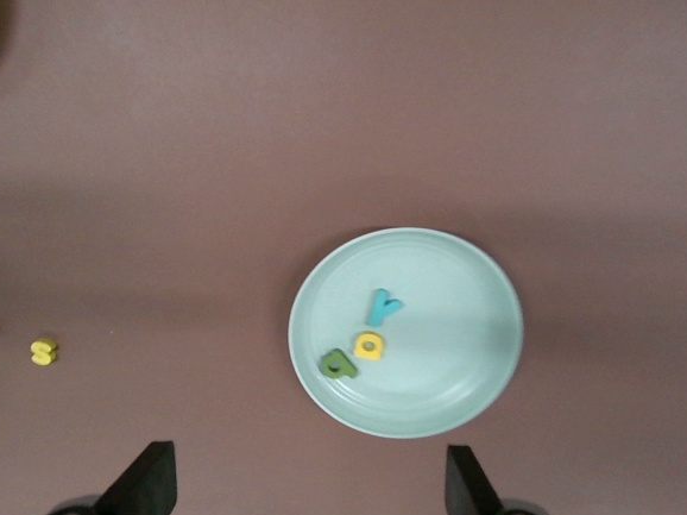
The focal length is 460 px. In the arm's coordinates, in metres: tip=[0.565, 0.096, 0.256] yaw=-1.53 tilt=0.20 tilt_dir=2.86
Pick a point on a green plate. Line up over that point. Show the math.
Green plate: pixel (449, 359)
Where the gripper would land: (347, 271)
Offset right in the picture ~ 0.093 m
Offset up in the picture ~ -0.085 m
Picture right, in the arm's axes = (cos(yaw), sin(yaw)) = (cos(-1.53), sin(-1.53)) = (0.041, -0.999)
Picture up, in the arm's axes = (-sin(yaw), cos(yaw)) = (0.999, 0.041)
Move = offset right * picture right + offset up * picture up = 0.093 * (0.041, -0.999) + (-0.085) * (0.999, 0.041) = (-0.081, -0.096) m
New position = tip + move = (0.565, 0.096) + (-0.081, -0.096) = (0.484, 0.000) m
Distance to move = sqrt((-0.081)**2 + (-0.096)**2) = 0.126 m
Already lined up (within 0.02 m)? 0.126 >= 0.02, so no
